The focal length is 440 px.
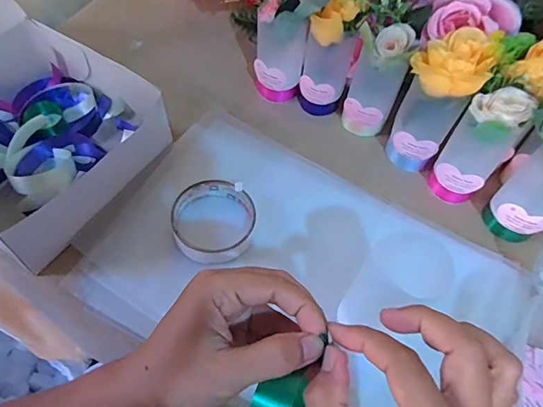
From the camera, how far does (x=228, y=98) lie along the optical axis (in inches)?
20.95

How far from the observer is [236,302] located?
0.238m

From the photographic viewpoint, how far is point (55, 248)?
395mm

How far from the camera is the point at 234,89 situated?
21.47 inches

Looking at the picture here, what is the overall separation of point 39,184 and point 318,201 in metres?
0.280

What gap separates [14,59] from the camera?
1.579 feet

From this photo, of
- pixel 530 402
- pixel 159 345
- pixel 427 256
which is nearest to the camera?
pixel 159 345

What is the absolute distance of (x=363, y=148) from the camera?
51.9cm

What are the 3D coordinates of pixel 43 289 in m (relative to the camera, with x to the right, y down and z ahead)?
(-0.213, 0.081, 0.393)

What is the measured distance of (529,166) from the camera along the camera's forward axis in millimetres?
422

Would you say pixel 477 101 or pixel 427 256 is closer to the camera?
pixel 477 101

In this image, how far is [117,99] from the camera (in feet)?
1.601

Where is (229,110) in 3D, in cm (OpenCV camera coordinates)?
(-5.1, -11.2, 52.4)

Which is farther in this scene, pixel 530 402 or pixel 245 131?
pixel 245 131

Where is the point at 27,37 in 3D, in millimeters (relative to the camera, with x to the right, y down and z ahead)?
(-279, -190, 481)

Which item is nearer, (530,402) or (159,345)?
(159,345)

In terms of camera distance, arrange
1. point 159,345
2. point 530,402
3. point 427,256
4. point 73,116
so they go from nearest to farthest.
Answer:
1. point 159,345
2. point 530,402
3. point 427,256
4. point 73,116

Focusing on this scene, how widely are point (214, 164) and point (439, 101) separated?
231 millimetres

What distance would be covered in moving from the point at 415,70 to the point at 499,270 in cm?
20.7

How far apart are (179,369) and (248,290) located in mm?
55

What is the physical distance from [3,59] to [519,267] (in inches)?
23.18

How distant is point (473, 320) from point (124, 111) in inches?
16.45

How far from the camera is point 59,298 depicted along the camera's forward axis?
0.387 m
